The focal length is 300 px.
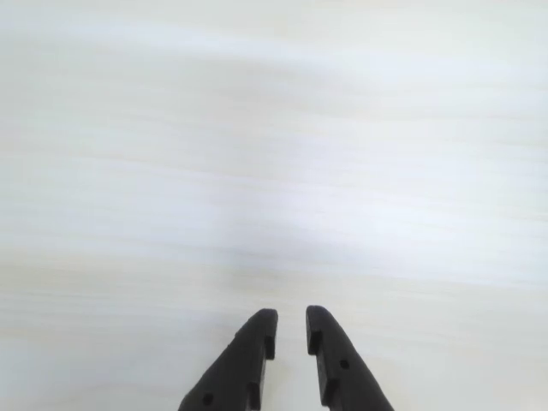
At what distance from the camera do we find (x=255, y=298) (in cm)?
16.5

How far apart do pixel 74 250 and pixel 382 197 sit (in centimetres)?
18.0

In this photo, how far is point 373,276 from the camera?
17.0 centimetres

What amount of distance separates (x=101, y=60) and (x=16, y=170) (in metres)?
0.084

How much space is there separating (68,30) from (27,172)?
3.73 inches

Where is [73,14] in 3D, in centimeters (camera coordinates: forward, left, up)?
(18.9, 11.3, 13.5)

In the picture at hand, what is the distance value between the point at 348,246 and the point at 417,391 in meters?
0.086

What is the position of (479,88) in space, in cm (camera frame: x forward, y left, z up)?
(19.0, -14.8, 8.8)

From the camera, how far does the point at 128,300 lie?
0.534ft

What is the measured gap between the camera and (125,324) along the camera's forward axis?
16.1 centimetres

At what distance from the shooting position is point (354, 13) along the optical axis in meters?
0.195

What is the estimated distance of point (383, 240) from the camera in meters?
0.173

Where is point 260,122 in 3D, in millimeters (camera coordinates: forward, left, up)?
(182, -7, 62)

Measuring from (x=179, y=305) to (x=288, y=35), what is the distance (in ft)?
0.589

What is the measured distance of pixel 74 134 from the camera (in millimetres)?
176

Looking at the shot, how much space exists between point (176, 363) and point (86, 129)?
14.4 cm

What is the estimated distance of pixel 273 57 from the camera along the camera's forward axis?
189mm

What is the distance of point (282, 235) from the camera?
17.1 cm
